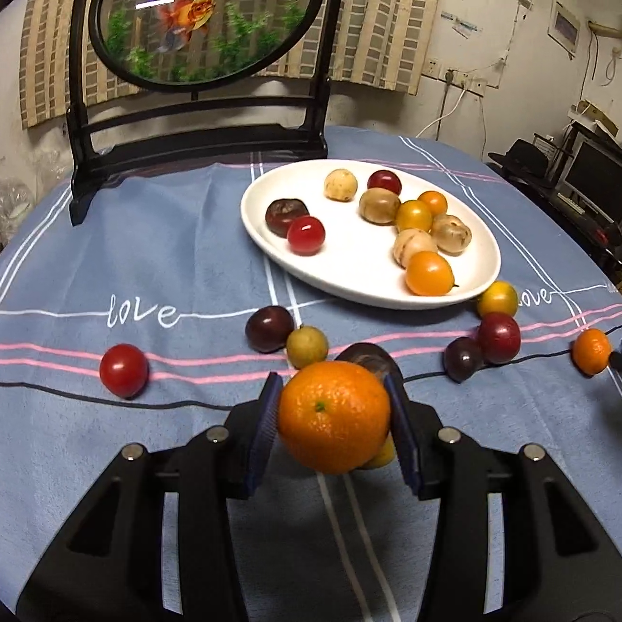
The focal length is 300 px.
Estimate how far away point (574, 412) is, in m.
0.173
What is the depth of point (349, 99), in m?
0.877
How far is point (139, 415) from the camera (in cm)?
13.7
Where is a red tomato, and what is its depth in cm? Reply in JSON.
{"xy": [123, 370], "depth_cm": 13.2}
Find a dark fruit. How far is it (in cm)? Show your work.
Location: (269, 327)
Edge pixels: (246, 337), (293, 320)
Apparent size = √((293 - 246)² + (337 - 320)²) = 50 px
Physical size ≈ 3.1 cm
Distance = focal length × physical size / apparent size = 300 × 3.1 / 50 = 18.6 cm
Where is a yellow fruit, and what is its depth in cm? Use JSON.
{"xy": [500, 299], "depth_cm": 21.5}
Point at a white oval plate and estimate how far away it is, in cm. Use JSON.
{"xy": [354, 266], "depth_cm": 24.6}
